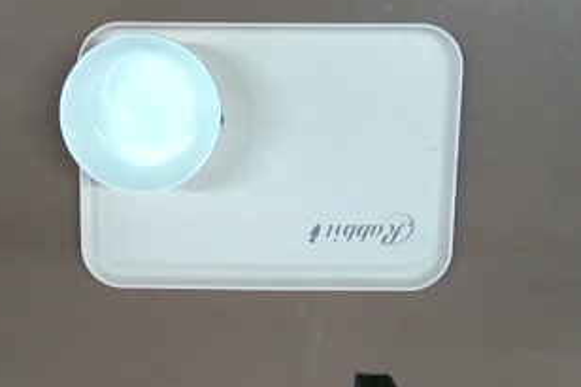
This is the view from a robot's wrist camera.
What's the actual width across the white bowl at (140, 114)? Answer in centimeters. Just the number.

11.8

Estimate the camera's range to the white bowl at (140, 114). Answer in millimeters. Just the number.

578

